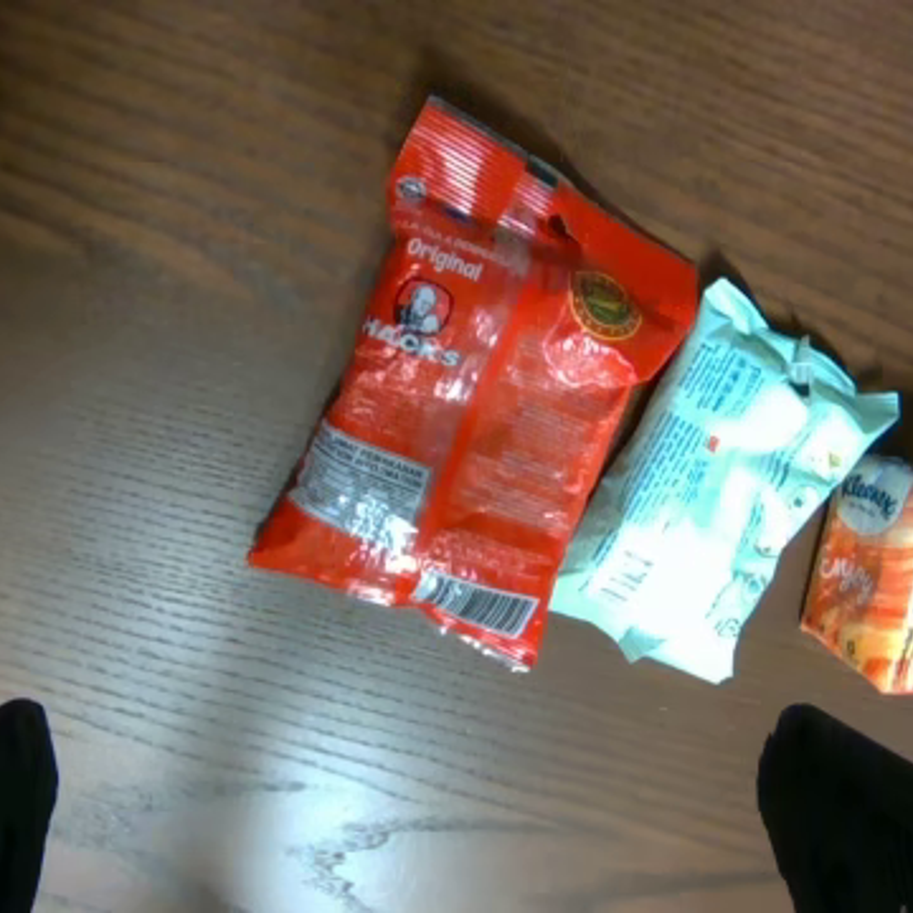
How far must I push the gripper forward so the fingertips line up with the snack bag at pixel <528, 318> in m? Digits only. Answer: 0.181
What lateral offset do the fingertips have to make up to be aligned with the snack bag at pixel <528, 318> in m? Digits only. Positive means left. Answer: -0.041
